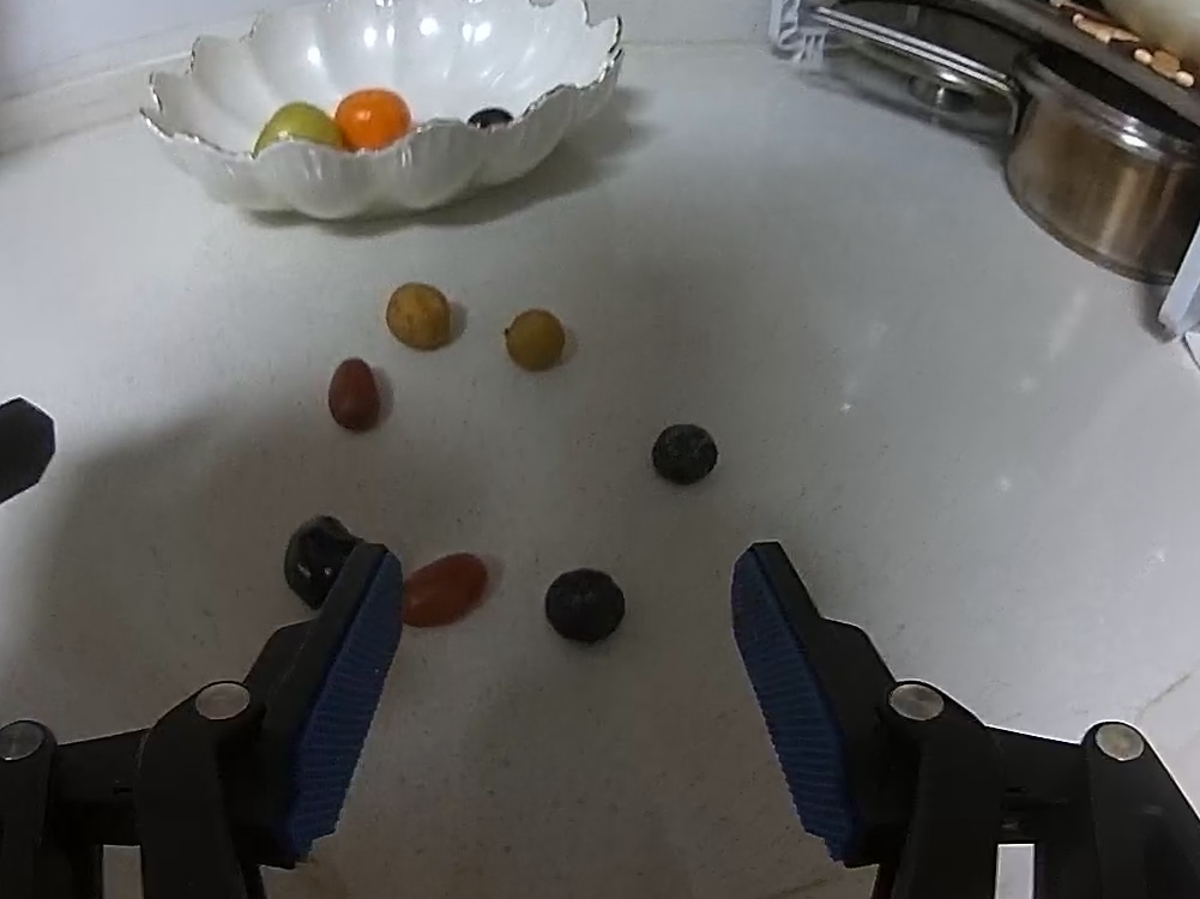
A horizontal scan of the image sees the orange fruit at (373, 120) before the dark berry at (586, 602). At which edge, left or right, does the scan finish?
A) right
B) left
A) right
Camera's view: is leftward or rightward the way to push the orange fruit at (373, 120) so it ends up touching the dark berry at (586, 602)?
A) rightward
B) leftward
A) rightward
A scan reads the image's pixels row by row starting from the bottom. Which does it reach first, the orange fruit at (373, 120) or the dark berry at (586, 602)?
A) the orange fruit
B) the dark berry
B) the dark berry
